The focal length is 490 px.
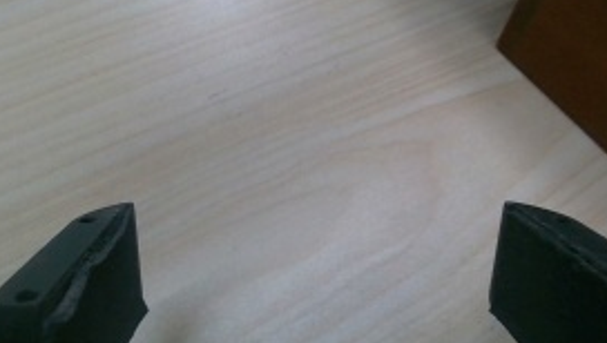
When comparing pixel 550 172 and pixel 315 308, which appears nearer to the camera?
pixel 315 308

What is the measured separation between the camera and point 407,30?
0.18 m

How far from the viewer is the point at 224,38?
0.561 ft

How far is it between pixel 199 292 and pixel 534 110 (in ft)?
0.39

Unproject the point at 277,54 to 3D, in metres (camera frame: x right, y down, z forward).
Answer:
(-0.009, -0.040, 0.168)

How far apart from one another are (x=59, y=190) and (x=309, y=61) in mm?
90

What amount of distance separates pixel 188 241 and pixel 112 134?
45 mm

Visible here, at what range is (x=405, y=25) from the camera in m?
0.18

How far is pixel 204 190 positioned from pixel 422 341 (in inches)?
2.80

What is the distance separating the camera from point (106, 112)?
15.1 centimetres

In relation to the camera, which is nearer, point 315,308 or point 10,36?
point 315,308

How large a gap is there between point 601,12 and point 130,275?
13.6cm

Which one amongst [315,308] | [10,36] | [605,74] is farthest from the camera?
[10,36]

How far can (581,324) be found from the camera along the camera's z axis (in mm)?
72

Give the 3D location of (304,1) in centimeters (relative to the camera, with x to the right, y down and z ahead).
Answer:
(0.0, -6.3, 18.3)

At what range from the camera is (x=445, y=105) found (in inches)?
6.28

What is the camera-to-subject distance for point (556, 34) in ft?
0.50

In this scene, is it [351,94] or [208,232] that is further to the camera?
[351,94]

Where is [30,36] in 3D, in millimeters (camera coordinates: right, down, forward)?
(-97, -48, 168)

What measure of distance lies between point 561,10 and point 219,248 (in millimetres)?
119

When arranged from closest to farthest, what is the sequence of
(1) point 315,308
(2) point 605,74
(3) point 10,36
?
(1) point 315,308, (2) point 605,74, (3) point 10,36

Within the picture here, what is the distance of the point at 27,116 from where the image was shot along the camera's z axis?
5.86 inches

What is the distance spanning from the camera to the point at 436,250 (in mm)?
132
